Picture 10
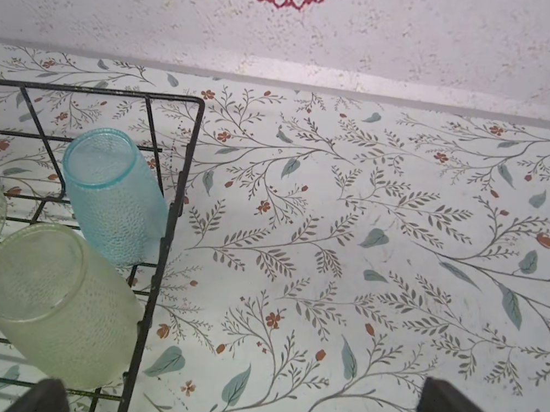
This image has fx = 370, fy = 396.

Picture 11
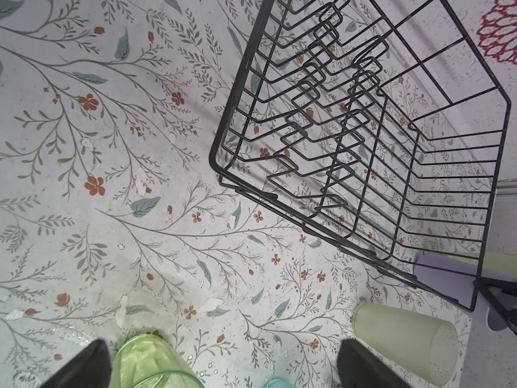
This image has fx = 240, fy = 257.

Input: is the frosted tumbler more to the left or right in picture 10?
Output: left
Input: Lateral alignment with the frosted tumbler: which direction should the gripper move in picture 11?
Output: right
